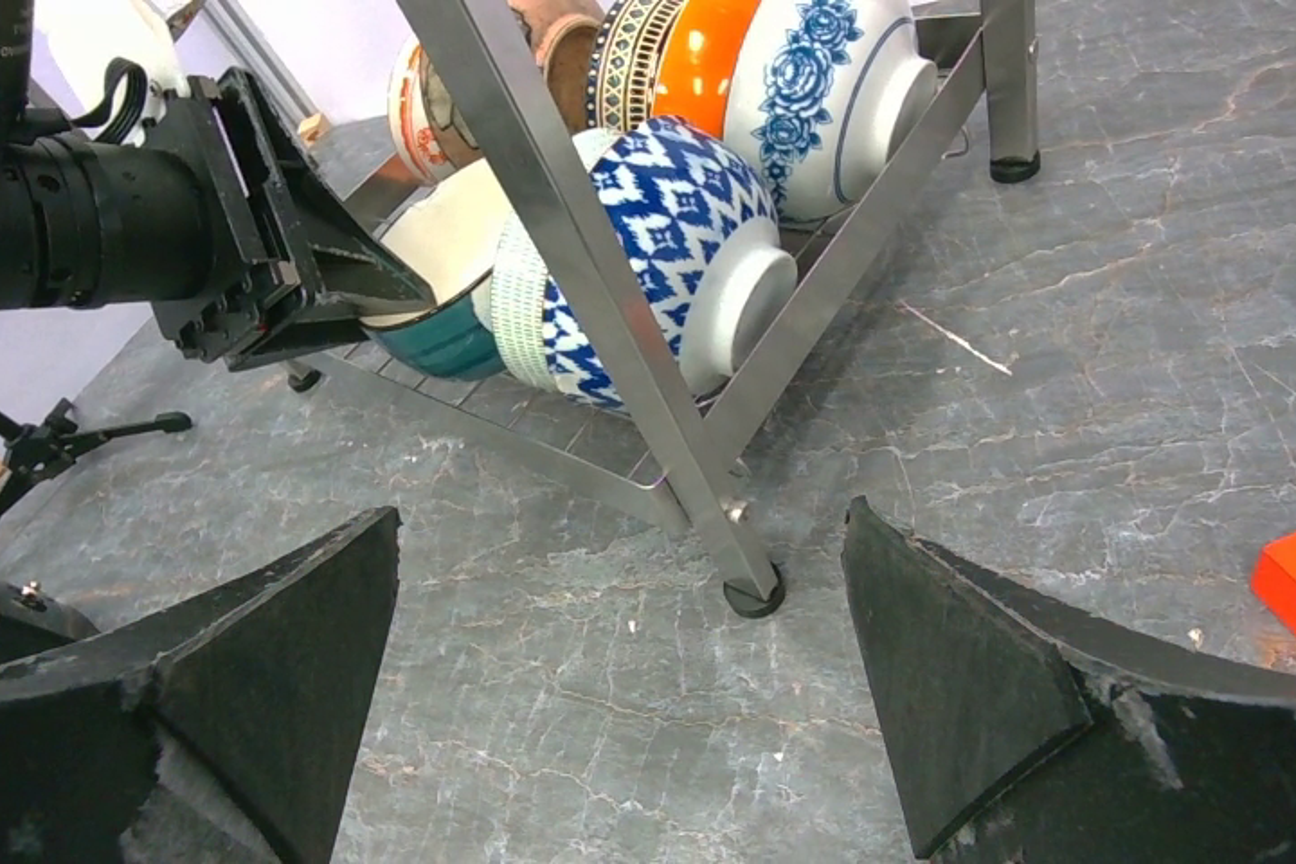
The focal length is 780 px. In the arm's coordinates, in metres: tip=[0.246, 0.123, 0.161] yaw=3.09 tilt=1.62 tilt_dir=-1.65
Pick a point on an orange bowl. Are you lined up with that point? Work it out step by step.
Orange bowl: pixel (681, 90)
Where the gripper would land if it went straight down: (805, 776)
Offset right in the picture ≈ 0.015 m, ignoring height (the point only appears left of the landing spot because of the viewpoint)
Offset up in the picture ≈ 0.229 m
Picture right, in the arm's axes = (cos(yaw), sin(yaw)) = (cos(3.09), sin(3.09)) = (-0.999, 0.052)
Picture up, in the arm's axes = (-sin(yaw), cos(yaw)) = (-0.052, -0.999)
Move = offset right × picture right + offset up × picture up = 0.015 × (-0.999, 0.052) + 0.229 × (-0.052, -0.999) = (-0.027, -0.228) m
Target = tip + move = (0.246, 0.123) + (-0.027, -0.228) = (0.219, -0.105) m
Distance to move = √((-0.027)² + (-0.228)²) = 0.230 m
Lined up (within 0.02 m)? 0.230 ≥ 0.02, so no
